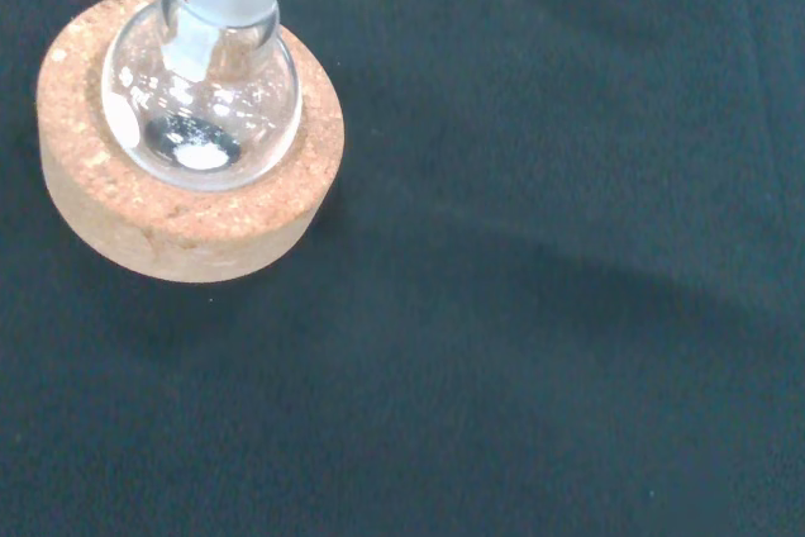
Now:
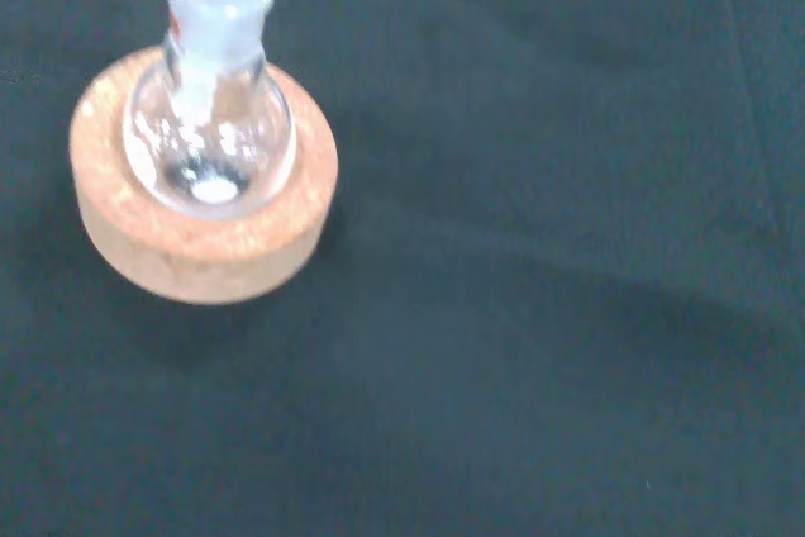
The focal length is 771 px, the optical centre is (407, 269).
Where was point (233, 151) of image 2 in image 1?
[229, 115]
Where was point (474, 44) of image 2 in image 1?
[483, 6]
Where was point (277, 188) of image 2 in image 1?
[277, 160]
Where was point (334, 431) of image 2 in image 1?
[326, 431]
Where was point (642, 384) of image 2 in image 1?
[647, 386]
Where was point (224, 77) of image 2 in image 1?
[228, 33]
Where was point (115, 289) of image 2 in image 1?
[84, 262]
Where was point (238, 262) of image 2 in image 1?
[229, 242]
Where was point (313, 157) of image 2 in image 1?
[318, 128]
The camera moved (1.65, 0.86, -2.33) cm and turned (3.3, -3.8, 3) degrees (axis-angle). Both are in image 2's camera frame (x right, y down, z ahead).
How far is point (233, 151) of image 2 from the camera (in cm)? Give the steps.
Same point in image 1: (229, 115)
Lens distortion: small
Without the rotation = (229, 115) rotated by (-3.3, 3.8, -3) degrees = (277, 170)
Shift in x = 277 - 233 = 44 px
Pixels from centre = 277 - 407 = -130 px
Depth = (focal length · move right - pixels from centre · move ahead) / shift = (771 · 1.65 - (-130) · (-2.33)) / 44 = (1272.15 - 302.9) / 44 = 969.25 / 44 = 22.0 cm
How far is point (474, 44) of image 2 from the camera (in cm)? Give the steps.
Same point in image 1: (483, 6)
Lens distortion: small
Without the rotation = (483, 6) rotated by (-3.3, 3.8, -3) degrees = (521, 48)
Shift in x = 521 - 474 = 47 px
Pixels from centre = 521 - 407 = 114 px
Depth = (focal length · move right - pixels from centre · move ahead) / shift = (771 · 1.65 - 114 · (-2.33)) / 47 = (1272.15 - (-265.62)) / 47 = 1537.77 / 47 = 32.7 cm
